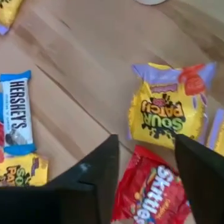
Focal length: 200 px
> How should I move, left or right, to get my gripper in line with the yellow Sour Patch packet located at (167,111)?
right
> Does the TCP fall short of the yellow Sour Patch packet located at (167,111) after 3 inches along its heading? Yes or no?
No.
